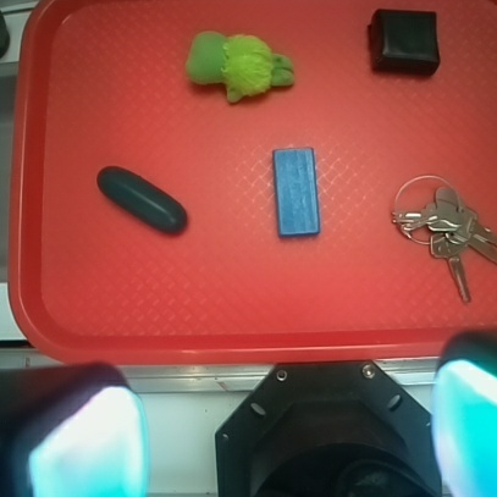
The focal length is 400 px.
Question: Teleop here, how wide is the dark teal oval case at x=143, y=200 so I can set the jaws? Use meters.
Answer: 0.025 m

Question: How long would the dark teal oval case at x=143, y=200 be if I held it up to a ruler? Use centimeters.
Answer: 7.3 cm

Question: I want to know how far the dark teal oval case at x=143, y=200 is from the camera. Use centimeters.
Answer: 27.9 cm

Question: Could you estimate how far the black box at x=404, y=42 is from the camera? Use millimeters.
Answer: 287 mm

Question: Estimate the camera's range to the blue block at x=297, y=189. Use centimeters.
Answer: 28.7 cm

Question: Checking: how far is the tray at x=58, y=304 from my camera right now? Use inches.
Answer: 11.4 in

